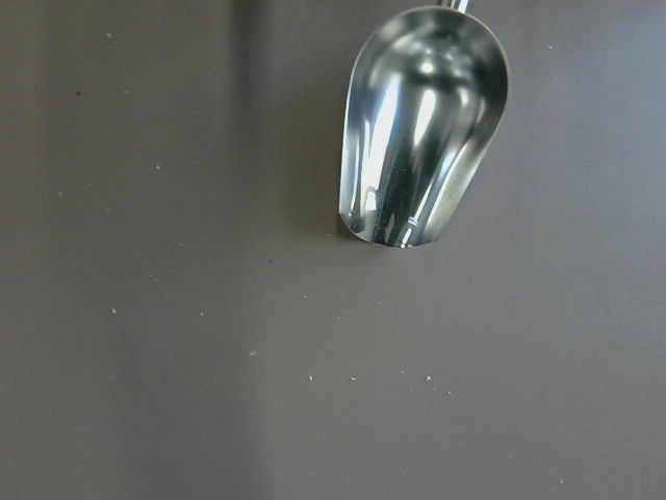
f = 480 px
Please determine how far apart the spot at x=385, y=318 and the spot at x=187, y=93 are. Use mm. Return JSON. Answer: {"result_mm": 201}
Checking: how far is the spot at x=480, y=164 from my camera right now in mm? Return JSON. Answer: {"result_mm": 334}
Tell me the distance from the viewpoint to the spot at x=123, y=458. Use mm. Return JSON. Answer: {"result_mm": 318}
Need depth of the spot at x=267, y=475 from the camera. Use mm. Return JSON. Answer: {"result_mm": 325}
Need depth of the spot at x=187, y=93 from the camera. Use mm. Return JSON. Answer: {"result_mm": 320}
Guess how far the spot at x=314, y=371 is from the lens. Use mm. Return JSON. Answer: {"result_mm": 327}
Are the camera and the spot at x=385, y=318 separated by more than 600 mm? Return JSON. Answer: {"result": false}
